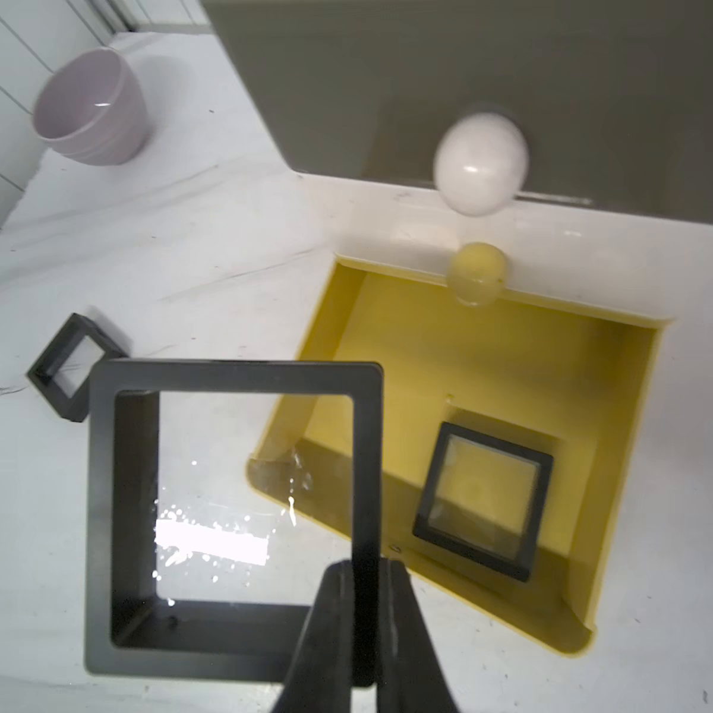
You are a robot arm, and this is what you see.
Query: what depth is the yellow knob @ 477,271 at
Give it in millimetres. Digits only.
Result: 187
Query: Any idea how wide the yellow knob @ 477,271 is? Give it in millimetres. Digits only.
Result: 27
